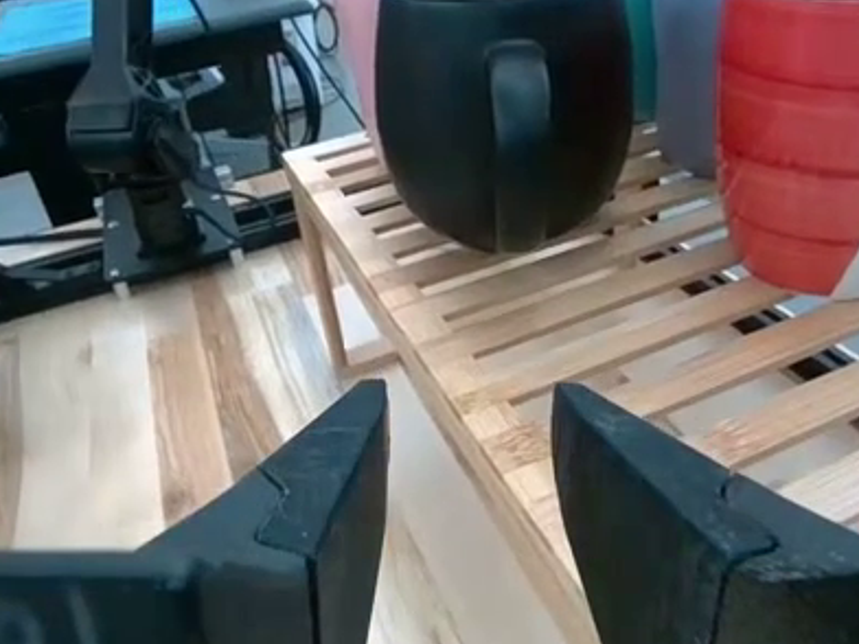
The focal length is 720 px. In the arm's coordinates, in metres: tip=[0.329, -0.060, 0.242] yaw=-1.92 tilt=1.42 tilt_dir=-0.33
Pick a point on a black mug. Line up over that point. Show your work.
Black mug: pixel (496, 93)
Going straight down, the gripper lands: below the picture
Gap right in the picture ≈ 0.022 m
Gap up in the picture ≈ 0.157 m
Picture right, in the arm's axes = (cos(yaw), sin(yaw)) = (cos(-1.92), sin(-1.92)) = (-0.342, -0.940)
Picture up, in the arm's axes = (-sin(yaw), cos(yaw)) = (0.940, -0.342)
Move = gap right · picture right + gap up · picture up = 0.022 · (-0.342, -0.940) + 0.157 · (0.940, -0.342) = (0.140, -0.074) m
New position = tip + move = (0.329, -0.060) + (0.140, -0.074) = (0.469, -0.134) m
Distance to move = √(0.140² + (-0.074)²) = 0.158 m
Lined up already (within 0.02 m)? 0.158 ≥ 0.02, so no
